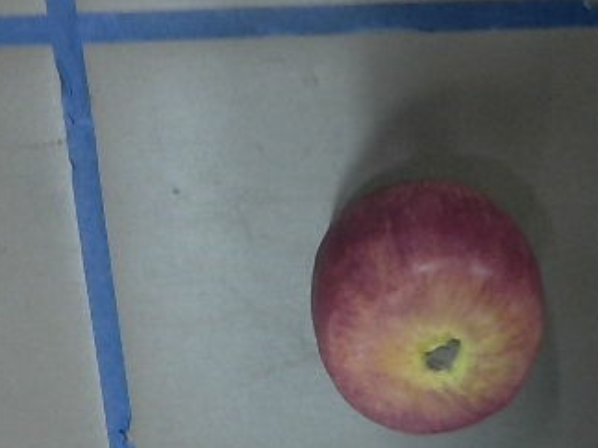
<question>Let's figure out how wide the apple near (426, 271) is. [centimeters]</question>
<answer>6.9 cm</answer>
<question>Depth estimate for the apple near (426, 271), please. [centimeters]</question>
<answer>24.4 cm</answer>
